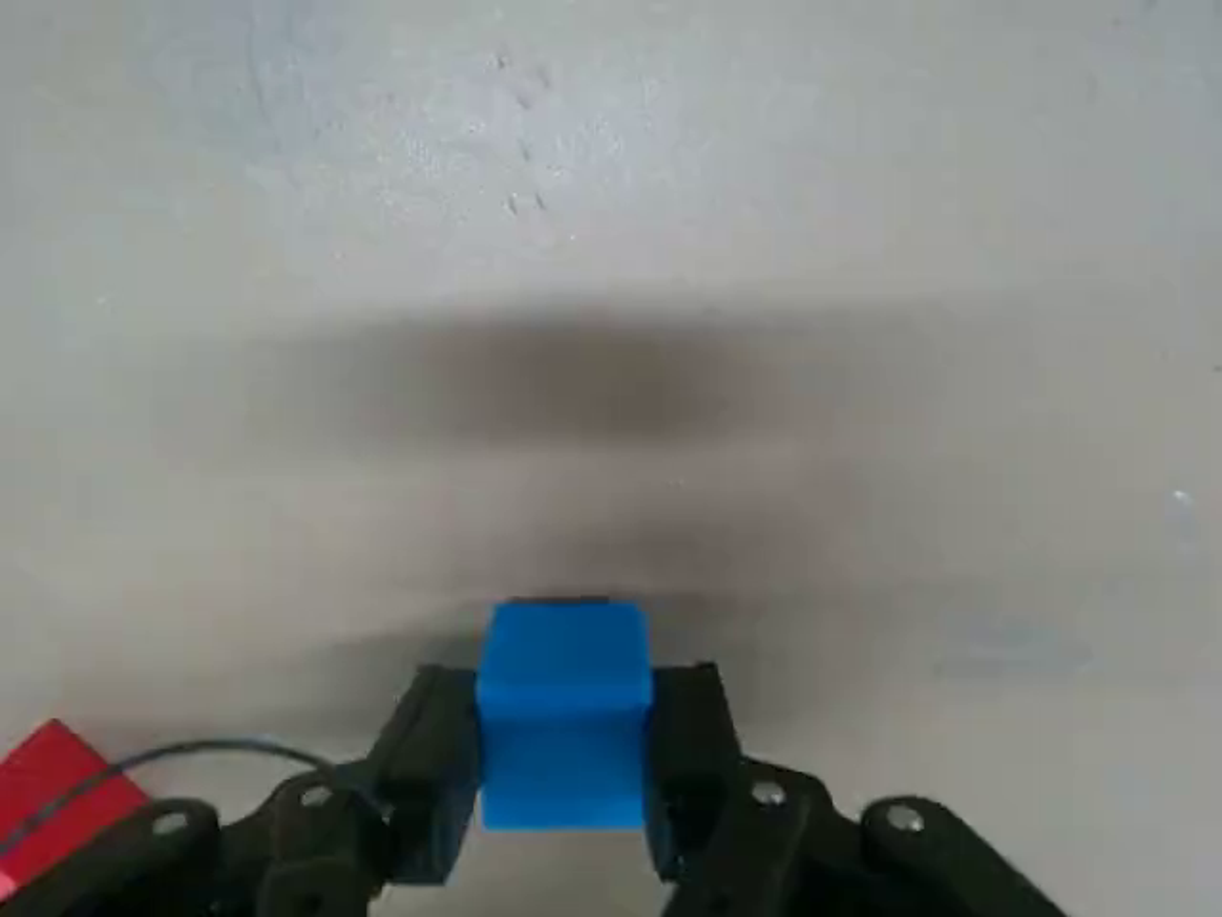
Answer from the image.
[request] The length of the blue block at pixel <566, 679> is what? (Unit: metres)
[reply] 0.042 m.
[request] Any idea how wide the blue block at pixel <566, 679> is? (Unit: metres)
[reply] 0.028 m.
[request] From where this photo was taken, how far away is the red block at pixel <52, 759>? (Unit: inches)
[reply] 7.2 in.
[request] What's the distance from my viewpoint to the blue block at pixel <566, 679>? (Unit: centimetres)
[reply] 12.8 cm.
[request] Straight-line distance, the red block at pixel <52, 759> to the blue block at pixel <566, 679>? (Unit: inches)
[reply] 5.8 in.
